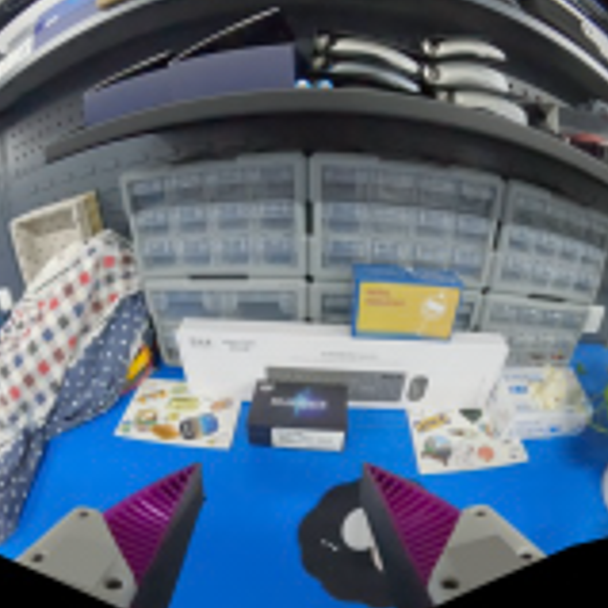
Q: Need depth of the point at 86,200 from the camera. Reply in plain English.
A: That's 23.1 inches.
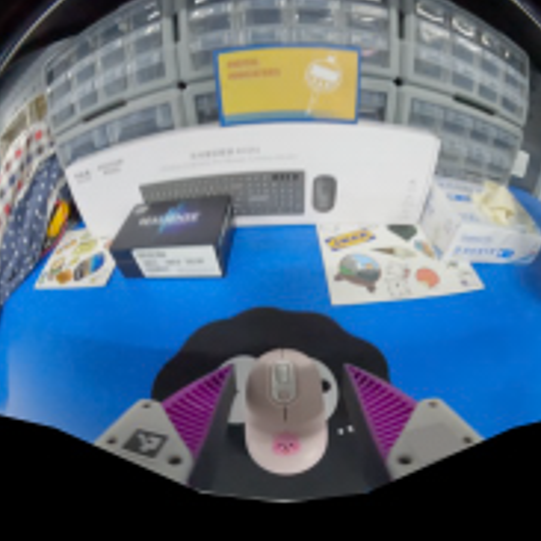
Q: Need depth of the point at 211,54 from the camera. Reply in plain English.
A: That's 9.2 inches.
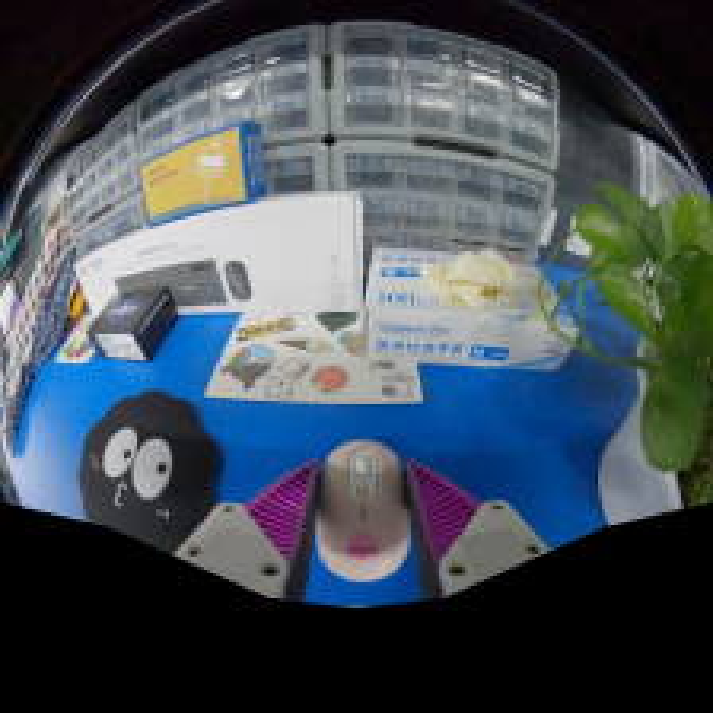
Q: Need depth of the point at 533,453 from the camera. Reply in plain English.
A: That's 7.7 inches.
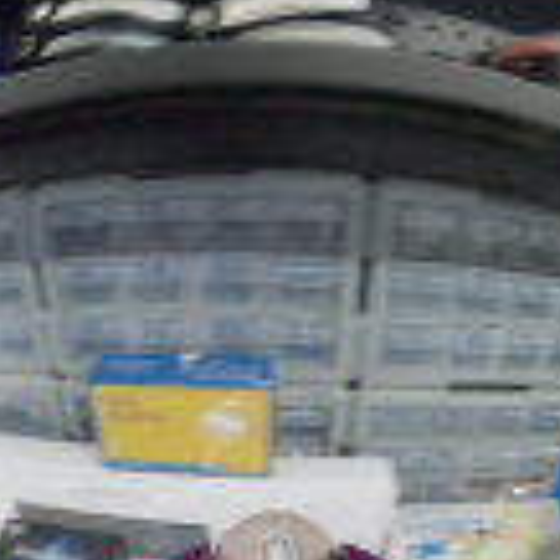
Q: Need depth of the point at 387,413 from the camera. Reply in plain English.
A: That's 16.4 inches.
